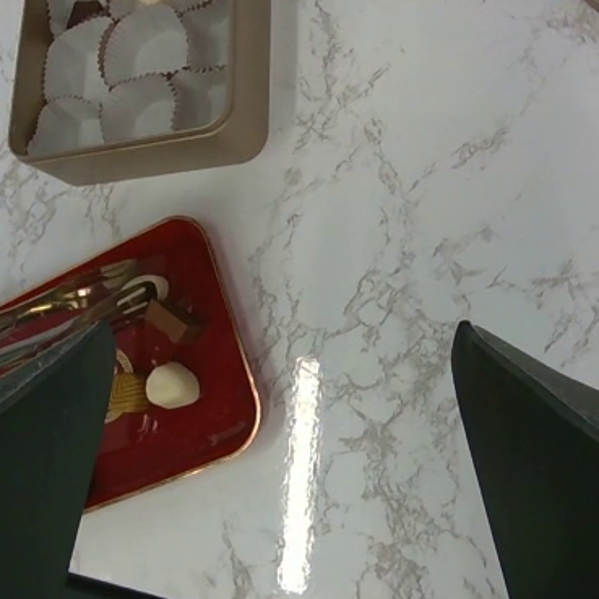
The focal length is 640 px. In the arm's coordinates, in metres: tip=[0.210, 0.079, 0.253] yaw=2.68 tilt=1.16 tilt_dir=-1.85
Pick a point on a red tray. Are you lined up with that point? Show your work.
Red tray: at (155, 445)
Where the gripper would land if lowered vertically: (443, 386)
Gap right in the picture ~ -0.193 m
Gap up in the picture ~ -0.034 m
Picture right, in the arm's axes = (cos(yaw), sin(yaw)) = (cos(2.68), sin(2.68)) = (-0.895, 0.445)
Picture up, in the arm's axes = (-sin(yaw), cos(yaw)) = (-0.445, -0.895)
Move = gap right * picture right + gap up * picture up = -0.193 * (-0.895, 0.445) + (-0.034) * (-0.445, -0.895) = (0.188, -0.055) m
Goal = tip + move = (0.210, 0.079) + (0.188, -0.055) = (0.398, 0.024) m
Length of the move = sqrt(0.188**2 + (-0.055)**2) = 0.196 m
Lined up (within 0.02 m)? 0.196 >= 0.02, so no
